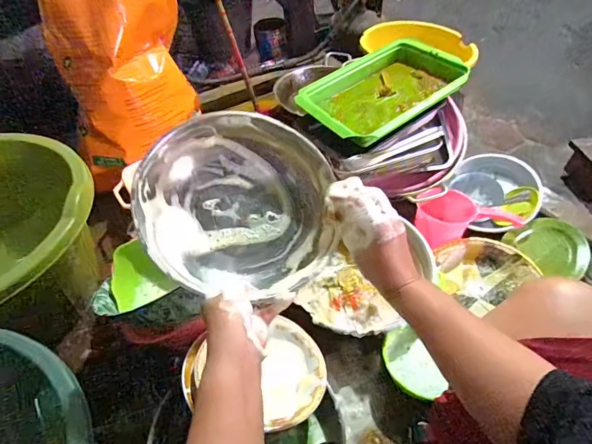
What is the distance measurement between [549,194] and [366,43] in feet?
2.66

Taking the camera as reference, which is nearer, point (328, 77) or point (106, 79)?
point (106, 79)

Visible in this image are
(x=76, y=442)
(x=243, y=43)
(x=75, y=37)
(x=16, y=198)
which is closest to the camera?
(x=76, y=442)

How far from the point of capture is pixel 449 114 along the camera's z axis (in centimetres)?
104.5

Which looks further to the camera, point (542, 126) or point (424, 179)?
point (542, 126)

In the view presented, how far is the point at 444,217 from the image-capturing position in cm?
99.5

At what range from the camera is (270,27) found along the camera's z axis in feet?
5.25

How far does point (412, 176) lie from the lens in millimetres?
1002

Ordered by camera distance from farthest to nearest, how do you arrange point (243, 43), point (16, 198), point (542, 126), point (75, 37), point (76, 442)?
1. point (243, 43)
2. point (542, 126)
3. point (16, 198)
4. point (75, 37)
5. point (76, 442)

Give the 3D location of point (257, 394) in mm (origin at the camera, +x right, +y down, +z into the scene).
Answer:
(-36, 164, 365)

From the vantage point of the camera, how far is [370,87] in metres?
1.07

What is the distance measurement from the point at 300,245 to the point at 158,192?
0.641ft

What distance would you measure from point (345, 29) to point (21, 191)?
1.32 metres

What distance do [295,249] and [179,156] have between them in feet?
0.64

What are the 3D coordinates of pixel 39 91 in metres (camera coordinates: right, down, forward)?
(-0.801, -0.406, 1.207)

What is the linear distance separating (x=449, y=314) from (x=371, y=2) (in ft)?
5.14

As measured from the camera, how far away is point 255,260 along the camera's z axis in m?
0.51

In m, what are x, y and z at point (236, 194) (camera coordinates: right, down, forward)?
(-0.082, -0.038, 0.535)

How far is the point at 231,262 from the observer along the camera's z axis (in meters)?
0.50

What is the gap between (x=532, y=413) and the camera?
33.5cm

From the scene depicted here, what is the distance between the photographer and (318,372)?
687mm

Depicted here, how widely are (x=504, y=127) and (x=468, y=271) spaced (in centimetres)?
75.8

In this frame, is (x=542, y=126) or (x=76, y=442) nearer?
(x=76, y=442)
